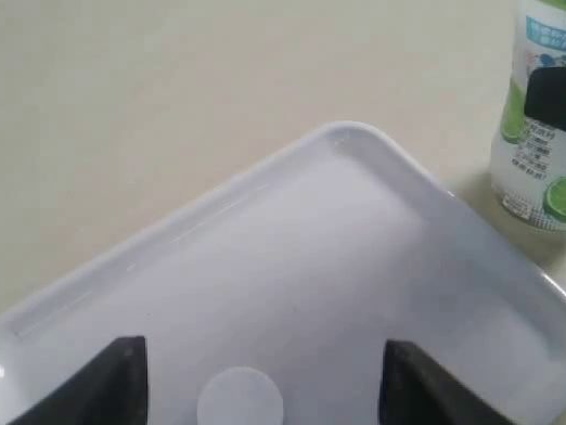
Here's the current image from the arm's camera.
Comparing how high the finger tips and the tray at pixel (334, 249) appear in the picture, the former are lower.
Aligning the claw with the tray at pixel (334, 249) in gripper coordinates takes 3.8 centimeters right and 4.0 centimeters down.
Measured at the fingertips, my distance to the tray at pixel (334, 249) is 18.4 centimeters.
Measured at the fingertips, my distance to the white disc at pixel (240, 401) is 13.5 centimeters.
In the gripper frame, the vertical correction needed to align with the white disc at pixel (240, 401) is 8.6 centimeters down.
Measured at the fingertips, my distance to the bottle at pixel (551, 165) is 19.4 centimeters.
